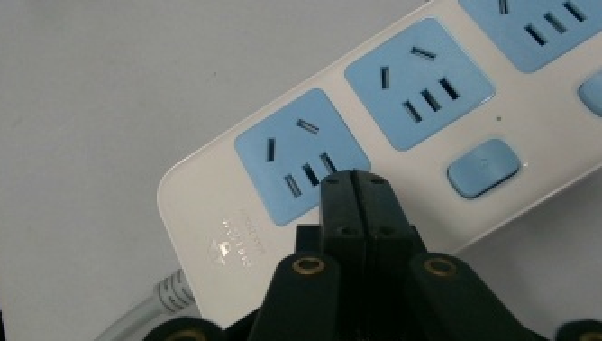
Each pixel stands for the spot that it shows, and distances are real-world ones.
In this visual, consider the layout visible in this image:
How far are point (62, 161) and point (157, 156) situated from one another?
0.052 meters

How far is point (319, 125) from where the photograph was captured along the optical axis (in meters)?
0.123

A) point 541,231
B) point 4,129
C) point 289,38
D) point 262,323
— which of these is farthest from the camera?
point 4,129

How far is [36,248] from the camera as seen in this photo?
0.177m

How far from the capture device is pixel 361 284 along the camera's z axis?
0.074m

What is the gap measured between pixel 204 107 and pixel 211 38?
0.034 metres

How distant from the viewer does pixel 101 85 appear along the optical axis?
0.631 feet

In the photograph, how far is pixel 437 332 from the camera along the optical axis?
56mm

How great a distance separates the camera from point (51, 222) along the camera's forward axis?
178 millimetres

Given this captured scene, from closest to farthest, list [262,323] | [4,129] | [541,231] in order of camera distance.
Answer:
[262,323]
[541,231]
[4,129]

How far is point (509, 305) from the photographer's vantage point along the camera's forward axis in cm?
12.1

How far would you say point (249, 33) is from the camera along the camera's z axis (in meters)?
0.176

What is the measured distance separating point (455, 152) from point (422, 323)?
61mm

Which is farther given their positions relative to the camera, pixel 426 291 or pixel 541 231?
pixel 541 231

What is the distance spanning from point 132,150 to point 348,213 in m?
0.130

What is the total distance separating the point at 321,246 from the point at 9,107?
0.208m

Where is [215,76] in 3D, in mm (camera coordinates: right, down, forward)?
(-38, -42, 175)

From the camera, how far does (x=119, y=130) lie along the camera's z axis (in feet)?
0.596

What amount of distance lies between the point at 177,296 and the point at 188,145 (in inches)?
2.45

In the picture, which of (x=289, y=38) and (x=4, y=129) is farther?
(x=4, y=129)

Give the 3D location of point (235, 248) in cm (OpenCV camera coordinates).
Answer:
(-2.0, 2.4, 12.0)

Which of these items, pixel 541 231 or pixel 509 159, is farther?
pixel 541 231

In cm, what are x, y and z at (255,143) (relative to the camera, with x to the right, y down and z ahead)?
(-1.5, -0.9, 12.7)
